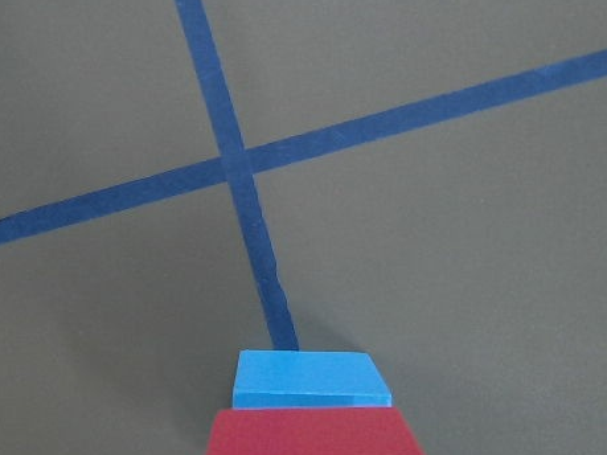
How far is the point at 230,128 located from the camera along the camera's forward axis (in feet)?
0.77

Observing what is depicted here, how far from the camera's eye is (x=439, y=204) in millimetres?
240

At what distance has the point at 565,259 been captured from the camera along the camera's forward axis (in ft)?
0.80

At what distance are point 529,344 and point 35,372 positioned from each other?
193 millimetres

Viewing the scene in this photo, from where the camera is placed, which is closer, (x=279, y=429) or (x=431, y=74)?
(x=279, y=429)

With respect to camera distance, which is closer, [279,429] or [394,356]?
[279,429]

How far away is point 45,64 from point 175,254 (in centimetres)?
8.9

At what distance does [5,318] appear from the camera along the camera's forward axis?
0.23m

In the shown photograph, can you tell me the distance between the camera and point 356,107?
0.24 metres

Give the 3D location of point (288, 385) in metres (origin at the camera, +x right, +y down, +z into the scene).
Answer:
(-0.005, 0.050, 0.198)

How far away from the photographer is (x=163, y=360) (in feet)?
0.78

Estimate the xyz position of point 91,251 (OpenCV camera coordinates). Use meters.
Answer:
(-0.082, 0.010, 0.235)

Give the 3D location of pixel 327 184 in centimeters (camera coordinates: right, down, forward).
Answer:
(0.9, -1.7, 23.8)

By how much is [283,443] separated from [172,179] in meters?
0.12

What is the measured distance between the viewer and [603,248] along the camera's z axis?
0.24 meters

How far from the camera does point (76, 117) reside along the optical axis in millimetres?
231

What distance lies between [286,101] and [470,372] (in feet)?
0.42

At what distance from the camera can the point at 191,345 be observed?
23.9 centimetres

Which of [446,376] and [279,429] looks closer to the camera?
[279,429]

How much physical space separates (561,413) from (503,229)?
7.6 centimetres

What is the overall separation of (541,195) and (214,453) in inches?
6.43
